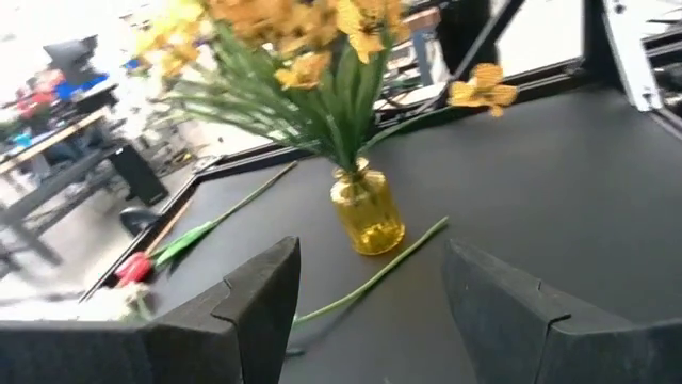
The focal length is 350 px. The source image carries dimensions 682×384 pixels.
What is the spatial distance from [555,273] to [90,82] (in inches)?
188.66

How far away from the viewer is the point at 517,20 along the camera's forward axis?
461 millimetres

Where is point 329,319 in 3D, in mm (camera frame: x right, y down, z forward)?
(-13, 117, 323)

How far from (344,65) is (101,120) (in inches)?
165.74

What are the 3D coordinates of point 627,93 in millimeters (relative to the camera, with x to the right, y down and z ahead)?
(360, -129, 434)

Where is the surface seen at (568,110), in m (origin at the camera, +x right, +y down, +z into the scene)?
(0.305, -0.114, 0.463)

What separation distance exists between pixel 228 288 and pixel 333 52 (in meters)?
0.212

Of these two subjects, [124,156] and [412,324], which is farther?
[124,156]

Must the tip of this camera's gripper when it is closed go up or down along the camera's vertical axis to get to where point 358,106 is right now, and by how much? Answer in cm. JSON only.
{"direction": "up", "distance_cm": 8.9}

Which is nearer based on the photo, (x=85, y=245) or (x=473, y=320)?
(x=473, y=320)

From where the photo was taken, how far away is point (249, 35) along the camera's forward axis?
0.237 m

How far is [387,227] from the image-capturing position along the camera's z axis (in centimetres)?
35.2

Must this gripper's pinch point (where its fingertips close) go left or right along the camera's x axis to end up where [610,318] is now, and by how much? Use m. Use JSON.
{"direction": "right", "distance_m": 0.037}

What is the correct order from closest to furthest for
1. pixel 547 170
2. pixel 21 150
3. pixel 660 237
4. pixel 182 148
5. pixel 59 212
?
pixel 660 237 < pixel 547 170 < pixel 21 150 < pixel 59 212 < pixel 182 148

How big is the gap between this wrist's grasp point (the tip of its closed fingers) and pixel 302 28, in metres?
0.184

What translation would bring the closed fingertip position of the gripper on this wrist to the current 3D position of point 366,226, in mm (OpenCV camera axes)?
(13, 13, 236)

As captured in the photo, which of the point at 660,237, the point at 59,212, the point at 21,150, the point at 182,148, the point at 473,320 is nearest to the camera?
the point at 473,320

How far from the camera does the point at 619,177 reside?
1.109 ft

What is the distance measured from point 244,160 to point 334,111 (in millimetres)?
486

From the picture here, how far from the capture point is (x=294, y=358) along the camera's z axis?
0.302m

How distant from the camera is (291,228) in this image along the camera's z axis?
0.471m

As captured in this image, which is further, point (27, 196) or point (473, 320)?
point (27, 196)

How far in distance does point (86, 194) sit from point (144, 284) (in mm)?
3830

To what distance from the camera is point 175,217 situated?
0.644m

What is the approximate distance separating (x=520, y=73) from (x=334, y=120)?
0.442 meters

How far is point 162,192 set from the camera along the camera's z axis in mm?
3396

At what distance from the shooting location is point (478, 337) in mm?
83
